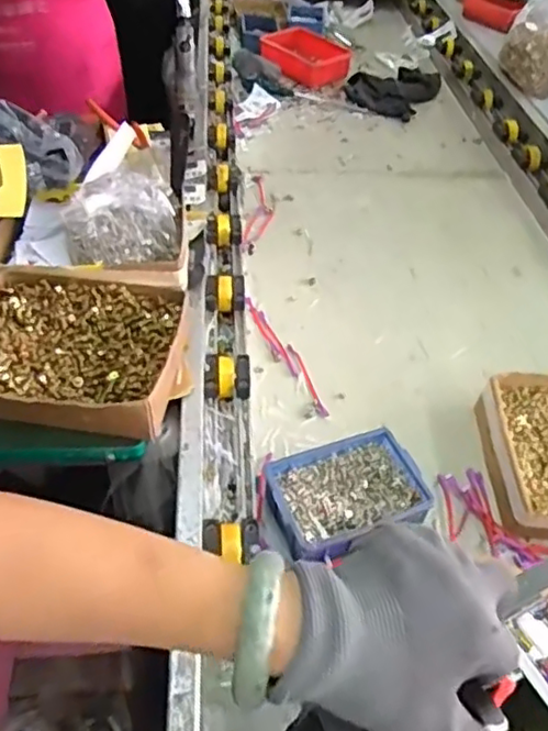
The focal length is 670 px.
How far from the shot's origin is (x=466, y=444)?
2.599 feet

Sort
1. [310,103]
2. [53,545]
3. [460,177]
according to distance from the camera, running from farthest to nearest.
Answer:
[310,103] → [460,177] → [53,545]

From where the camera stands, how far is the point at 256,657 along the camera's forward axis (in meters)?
0.329

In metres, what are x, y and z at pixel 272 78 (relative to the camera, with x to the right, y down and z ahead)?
(-0.002, -0.637, 1.420)

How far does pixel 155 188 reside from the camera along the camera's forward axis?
80.8 centimetres

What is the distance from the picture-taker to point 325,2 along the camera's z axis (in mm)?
1733

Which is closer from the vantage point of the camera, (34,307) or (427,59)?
(34,307)

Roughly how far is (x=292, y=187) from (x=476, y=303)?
0.396 meters

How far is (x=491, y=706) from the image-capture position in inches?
14.72

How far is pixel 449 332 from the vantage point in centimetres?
90.1

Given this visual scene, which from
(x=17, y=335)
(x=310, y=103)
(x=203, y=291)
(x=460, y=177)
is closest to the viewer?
(x=17, y=335)

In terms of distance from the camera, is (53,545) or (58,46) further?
(58,46)

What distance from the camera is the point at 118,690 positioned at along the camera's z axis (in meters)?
1.114

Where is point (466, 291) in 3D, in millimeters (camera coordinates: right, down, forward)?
(272, -107, 950)

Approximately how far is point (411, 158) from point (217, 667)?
3.309ft

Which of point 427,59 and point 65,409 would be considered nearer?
point 65,409

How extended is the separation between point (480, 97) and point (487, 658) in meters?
1.285

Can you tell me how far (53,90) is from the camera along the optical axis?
4.437 ft

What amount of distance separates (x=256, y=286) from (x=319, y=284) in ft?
0.299

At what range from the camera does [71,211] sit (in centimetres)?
77.2

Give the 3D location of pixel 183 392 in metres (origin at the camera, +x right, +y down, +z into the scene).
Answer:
(-0.093, 0.025, 0.702)

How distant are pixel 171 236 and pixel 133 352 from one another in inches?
7.45

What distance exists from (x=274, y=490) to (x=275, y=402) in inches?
6.02
